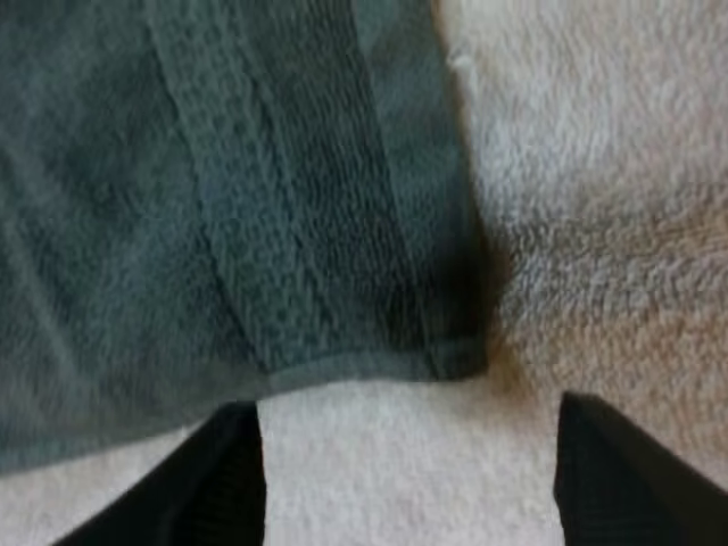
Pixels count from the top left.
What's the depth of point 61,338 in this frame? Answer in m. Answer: 0.23 m.
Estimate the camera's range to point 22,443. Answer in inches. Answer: 10 in.
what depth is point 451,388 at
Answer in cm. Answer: 19 cm.
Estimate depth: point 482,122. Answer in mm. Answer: 171 mm.
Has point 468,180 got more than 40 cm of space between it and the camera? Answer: No.
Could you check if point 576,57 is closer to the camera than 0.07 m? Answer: No.
